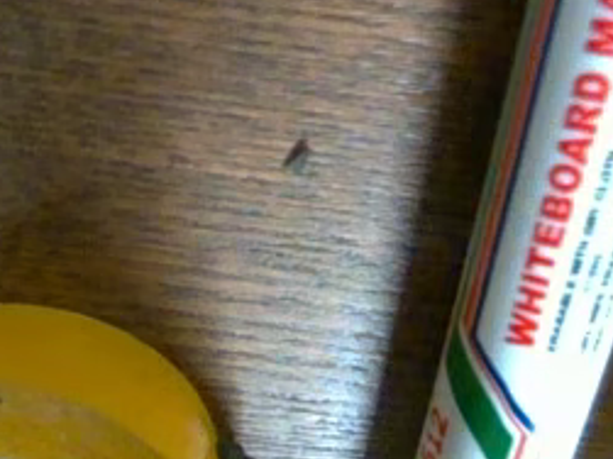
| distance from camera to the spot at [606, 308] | 8 cm |
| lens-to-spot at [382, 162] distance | 9 cm |
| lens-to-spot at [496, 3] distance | 8 cm |
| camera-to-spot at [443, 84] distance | 9 cm |
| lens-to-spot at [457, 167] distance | 9 cm |
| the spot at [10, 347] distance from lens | 8 cm |
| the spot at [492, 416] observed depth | 9 cm |
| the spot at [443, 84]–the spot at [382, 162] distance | 1 cm |
